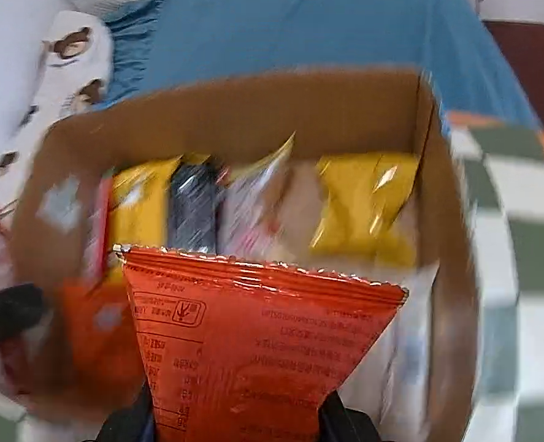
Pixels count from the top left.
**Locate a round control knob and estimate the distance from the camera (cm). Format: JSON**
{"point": null, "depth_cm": null}

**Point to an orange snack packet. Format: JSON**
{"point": [252, 356]}

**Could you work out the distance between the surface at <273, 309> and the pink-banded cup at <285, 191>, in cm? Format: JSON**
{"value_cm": null}

